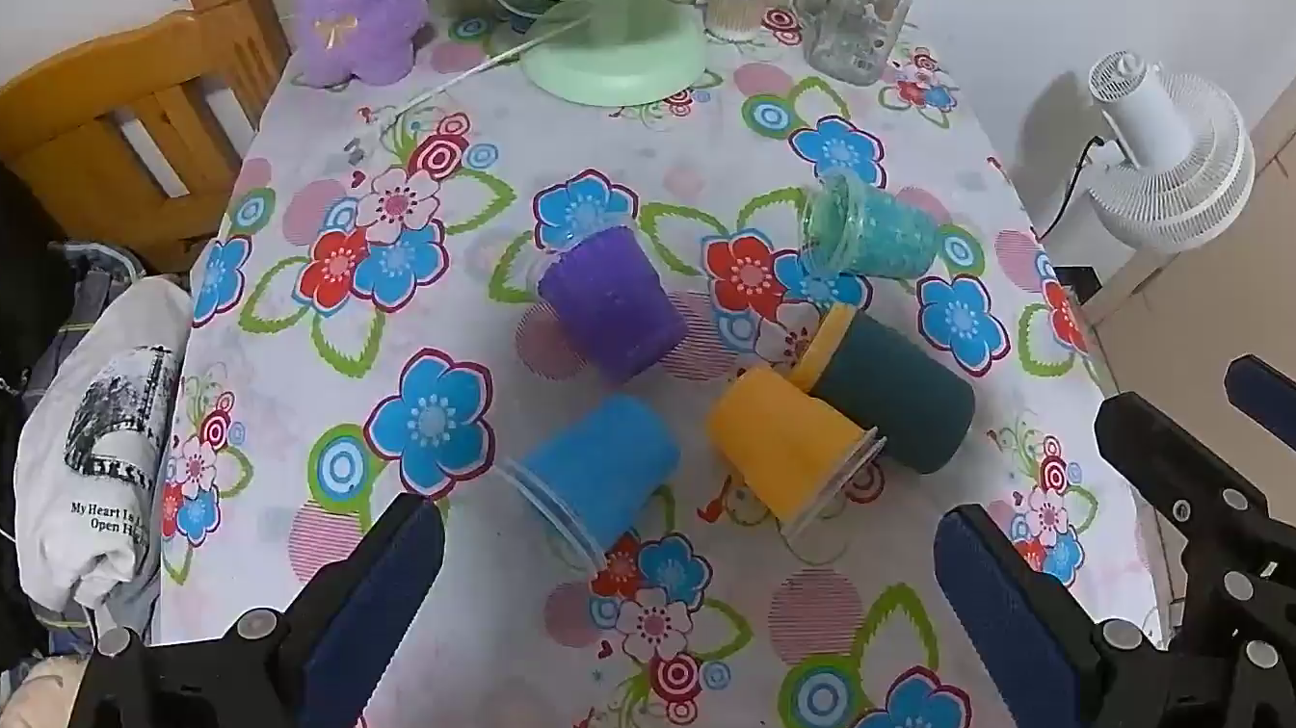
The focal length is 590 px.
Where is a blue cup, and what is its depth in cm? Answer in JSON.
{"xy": [598, 463], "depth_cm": 28.0}
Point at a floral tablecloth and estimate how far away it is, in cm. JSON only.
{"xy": [507, 699], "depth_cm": 26.9}
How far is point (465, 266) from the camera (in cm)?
39.2
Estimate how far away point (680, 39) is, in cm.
50.2
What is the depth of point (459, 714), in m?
0.260
